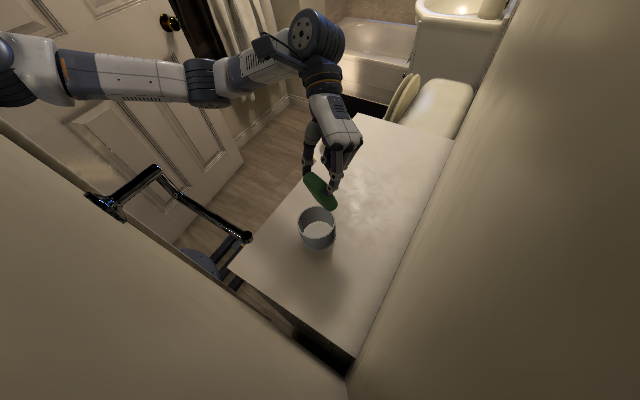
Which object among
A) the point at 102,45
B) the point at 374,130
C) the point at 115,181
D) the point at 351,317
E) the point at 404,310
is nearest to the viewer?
the point at 404,310

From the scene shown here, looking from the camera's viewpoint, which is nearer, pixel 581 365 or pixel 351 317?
pixel 581 365

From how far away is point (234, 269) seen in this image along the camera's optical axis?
0.502 metres

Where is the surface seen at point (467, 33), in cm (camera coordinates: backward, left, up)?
(-101.5, -62.5, 70.6)

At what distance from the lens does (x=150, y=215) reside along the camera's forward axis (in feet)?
4.213

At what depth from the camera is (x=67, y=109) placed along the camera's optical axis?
86.5cm

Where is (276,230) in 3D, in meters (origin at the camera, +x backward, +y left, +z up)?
(-0.548, 0.100, -0.070)

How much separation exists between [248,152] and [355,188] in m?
1.516

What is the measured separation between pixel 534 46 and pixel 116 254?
171 millimetres

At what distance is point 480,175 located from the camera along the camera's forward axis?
0.249 ft

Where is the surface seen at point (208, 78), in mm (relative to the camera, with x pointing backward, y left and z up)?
(-527, 246, 268)

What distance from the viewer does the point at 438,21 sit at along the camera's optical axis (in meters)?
1.030

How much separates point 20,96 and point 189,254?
0.846m

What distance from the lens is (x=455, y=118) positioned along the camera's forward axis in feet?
2.794

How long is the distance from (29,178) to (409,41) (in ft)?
9.249

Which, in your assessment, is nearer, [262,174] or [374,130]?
[374,130]

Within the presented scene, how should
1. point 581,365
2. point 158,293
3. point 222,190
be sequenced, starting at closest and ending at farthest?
point 581,365 → point 158,293 → point 222,190

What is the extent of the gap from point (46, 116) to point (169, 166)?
0.512 meters

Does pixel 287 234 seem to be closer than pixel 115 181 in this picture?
Yes

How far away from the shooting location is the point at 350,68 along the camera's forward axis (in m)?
2.068

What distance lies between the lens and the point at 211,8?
4.213 feet

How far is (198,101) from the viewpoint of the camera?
537 millimetres

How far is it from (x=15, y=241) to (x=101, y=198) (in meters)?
0.284
